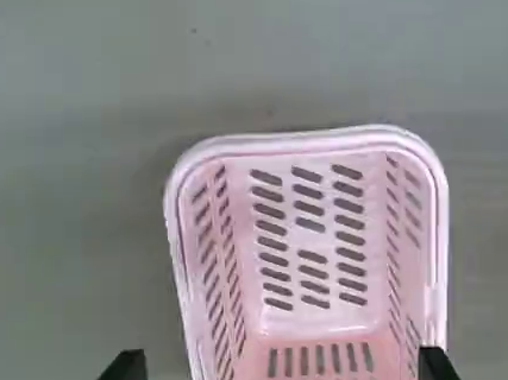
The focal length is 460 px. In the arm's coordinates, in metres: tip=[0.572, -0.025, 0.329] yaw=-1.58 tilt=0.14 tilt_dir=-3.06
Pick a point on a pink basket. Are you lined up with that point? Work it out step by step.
Pink basket: at (308, 235)
Going straight down, the gripper lands at: (300, 162)
Error right in the picture ≈ 0.008 m
Error up in the picture ≈ -0.080 m
Picture right, in the arm's axes = (cos(yaw), sin(yaw)) = (cos(-1.58), sin(-1.58)) = (-0.009, -1.000)
Picture up, in the arm's axes = (-sin(yaw), cos(yaw)) = (1.000, -0.009)
Move = error right × picture right + error up × picture up = 0.008 × (-0.009, -1.000) + (-0.080) × (1.000, -0.009) = (-0.080, -0.007) m
New position = tip + move = (0.572, -0.025) + (-0.080, -0.007) = (0.492, -0.032) m
Distance to move = √((-0.080)² + (-0.007)²) = 0.080 m
Lined up (within 0.02 m)? 0.080 ≥ 0.02, so no
